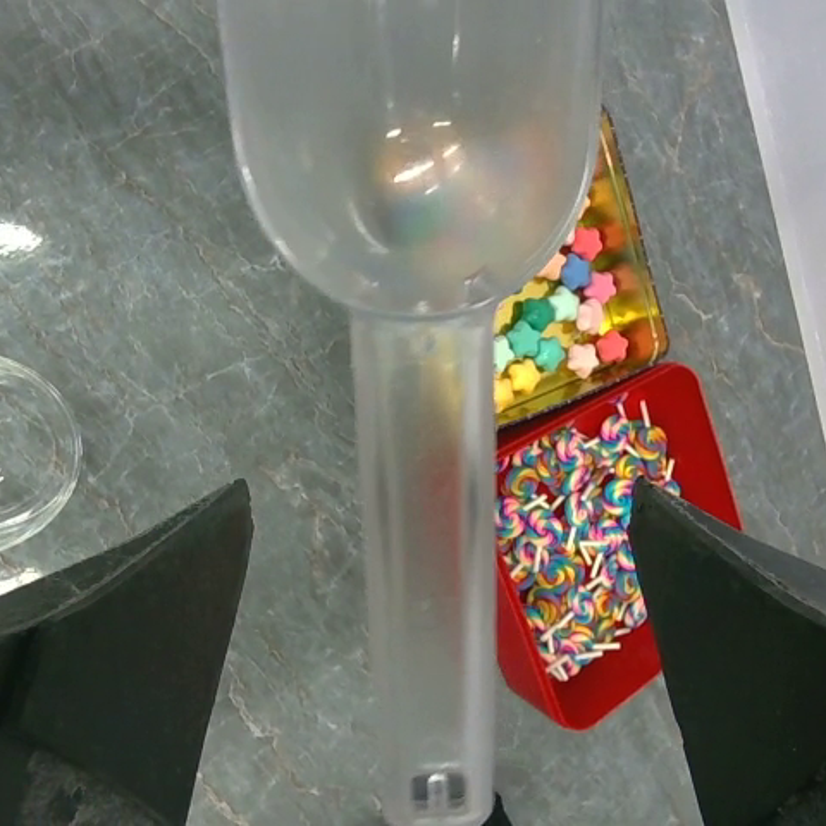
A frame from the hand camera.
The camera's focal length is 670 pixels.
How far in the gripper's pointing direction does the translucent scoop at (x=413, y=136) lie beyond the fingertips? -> 1.5 inches
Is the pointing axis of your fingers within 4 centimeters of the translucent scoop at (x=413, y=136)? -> nope
